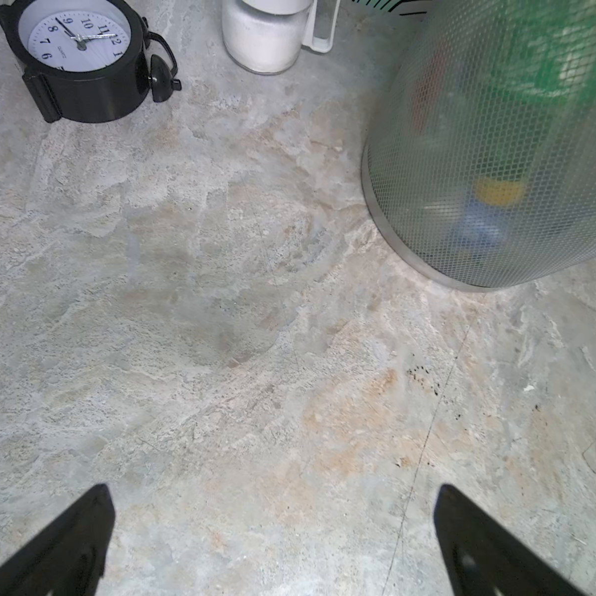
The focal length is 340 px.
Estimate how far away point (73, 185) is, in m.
0.28
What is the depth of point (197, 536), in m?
0.23
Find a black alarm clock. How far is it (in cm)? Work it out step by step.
Position in the image: (77, 56)
Endpoints: (23, 74), (147, 26)
Apparent span = √((147 − 23)² + (74 − 26)²) = 133 px
True span ≈ 10.9 cm
Distance from the camera = focal length × true span ÷ apparent span = 340 × 10.9 ÷ 133 = 27.9 cm
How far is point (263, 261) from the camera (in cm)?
29.3
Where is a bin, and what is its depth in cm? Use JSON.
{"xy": [552, 154], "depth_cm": 17.4}
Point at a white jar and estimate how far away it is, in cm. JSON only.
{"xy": [263, 36], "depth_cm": 31.5}
